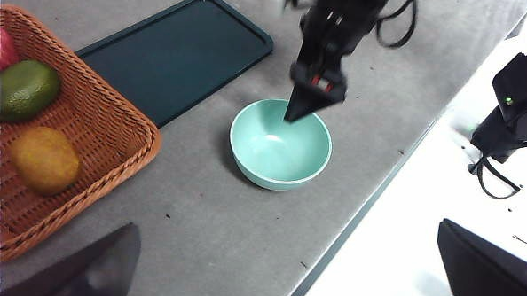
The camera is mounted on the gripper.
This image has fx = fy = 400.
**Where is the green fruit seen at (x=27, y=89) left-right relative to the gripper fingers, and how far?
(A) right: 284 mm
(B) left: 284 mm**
B

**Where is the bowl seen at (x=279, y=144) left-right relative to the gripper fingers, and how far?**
left: 15 mm

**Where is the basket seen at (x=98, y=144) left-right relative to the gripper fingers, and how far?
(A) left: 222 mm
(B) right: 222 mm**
A

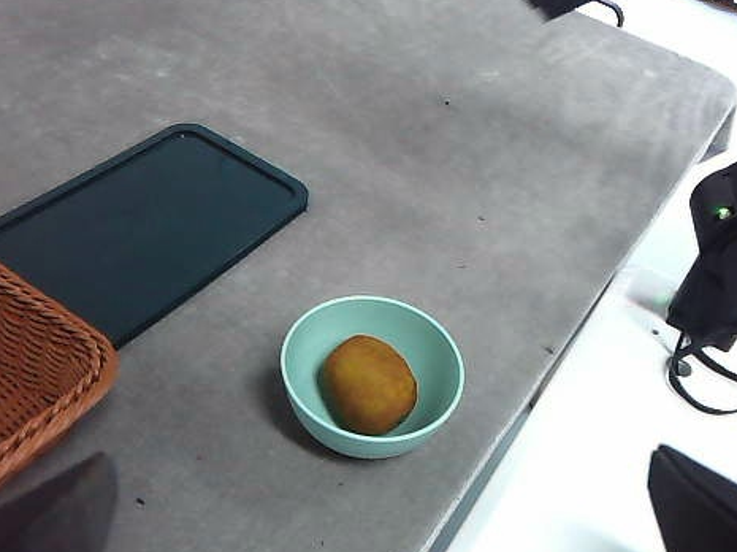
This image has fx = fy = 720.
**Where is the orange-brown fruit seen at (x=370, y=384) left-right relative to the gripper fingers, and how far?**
left: 12 mm

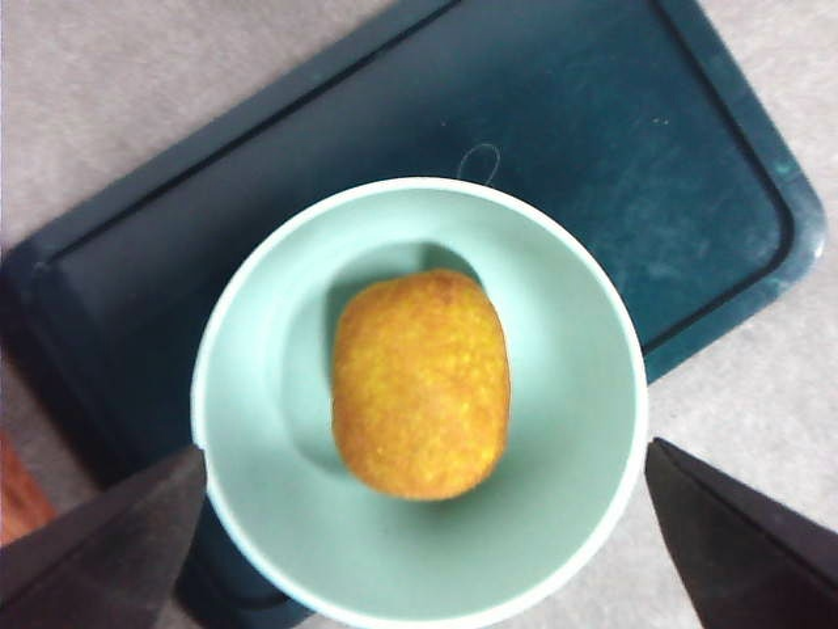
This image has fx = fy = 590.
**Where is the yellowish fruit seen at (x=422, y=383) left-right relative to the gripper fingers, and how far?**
left: 3 mm

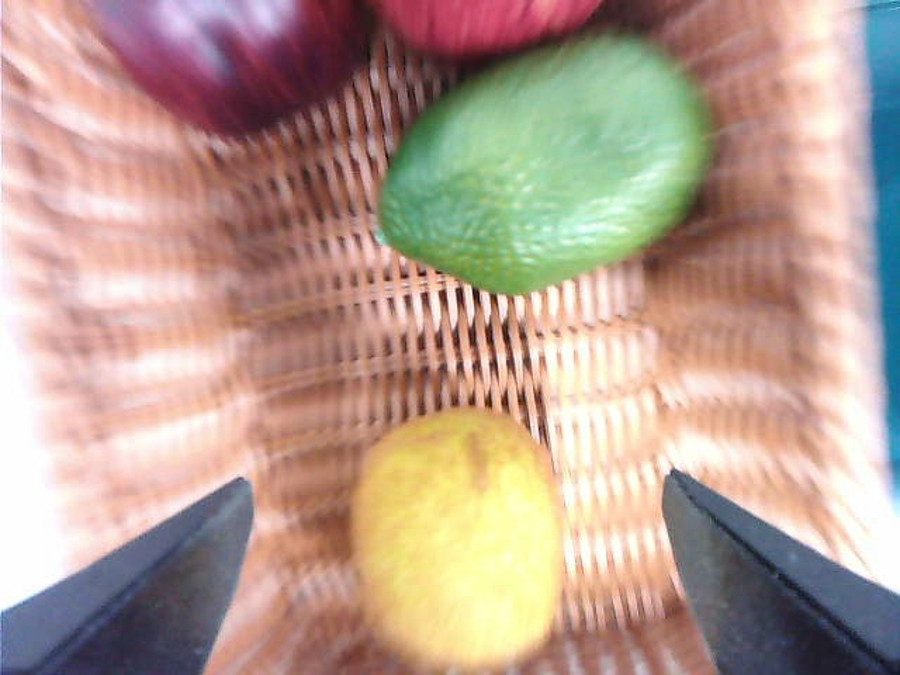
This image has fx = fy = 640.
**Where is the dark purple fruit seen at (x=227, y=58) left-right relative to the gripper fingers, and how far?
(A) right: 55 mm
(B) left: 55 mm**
B

